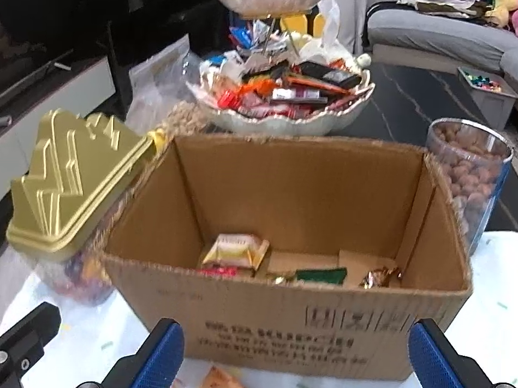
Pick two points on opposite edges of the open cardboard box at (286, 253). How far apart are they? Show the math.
Physical size ≈ 19.9 cm
Endpoints: (280, 372), (293, 139)
Size in the image = sqrt((293 - 280)^2 + (372 - 139)^2) = 233 px
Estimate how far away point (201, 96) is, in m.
0.439
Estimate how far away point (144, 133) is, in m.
0.505
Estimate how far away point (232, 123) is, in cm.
42.1
